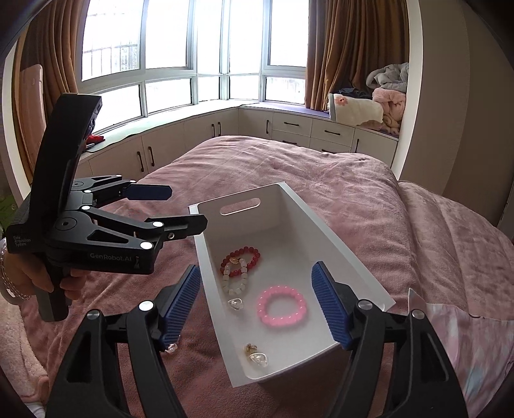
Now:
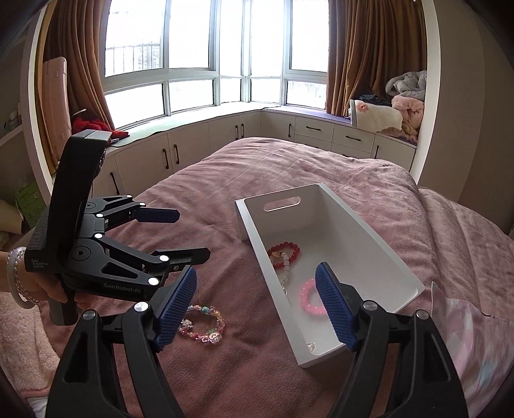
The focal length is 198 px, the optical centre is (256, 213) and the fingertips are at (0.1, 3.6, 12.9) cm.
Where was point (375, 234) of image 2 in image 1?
[335, 237]
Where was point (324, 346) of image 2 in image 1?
[282, 360]
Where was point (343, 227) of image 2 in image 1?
[304, 230]
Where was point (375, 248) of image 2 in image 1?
[336, 254]
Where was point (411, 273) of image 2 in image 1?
[376, 283]
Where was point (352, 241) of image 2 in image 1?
[313, 245]
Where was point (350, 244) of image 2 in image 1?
[310, 248]
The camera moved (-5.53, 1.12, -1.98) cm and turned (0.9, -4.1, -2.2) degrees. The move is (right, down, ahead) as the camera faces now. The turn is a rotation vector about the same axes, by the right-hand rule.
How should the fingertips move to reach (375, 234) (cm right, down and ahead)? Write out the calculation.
Match in image 1: (335, 237)
Lens distortion: too large to triangulate
Depth ≈ 25.8 cm
Right of the camera ≈ 17.8 cm
Down from the camera ≈ 3.1 cm
From the fingertips = (right, down, depth) - fingertips = (17.8, 3.1, 25.8) - (0.1, 3.6, 12.9) = (17.7, -0.5, 12.9) cm
Would closing now pinch that exact spot? no
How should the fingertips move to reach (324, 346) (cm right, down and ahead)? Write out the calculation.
Match in image 1: (282, 360)
Lens distortion: too large to triangulate
Depth ≈ 22.4 cm
Right of the camera ≈ 9.7 cm
Down from the camera ≈ 19.0 cm
From the fingertips = (right, down, depth) - fingertips = (9.7, 19.0, 22.4) - (0.1, 3.6, 12.9) = (9.6, 15.4, 9.5) cm
Would closing now pinch that exact spot? no
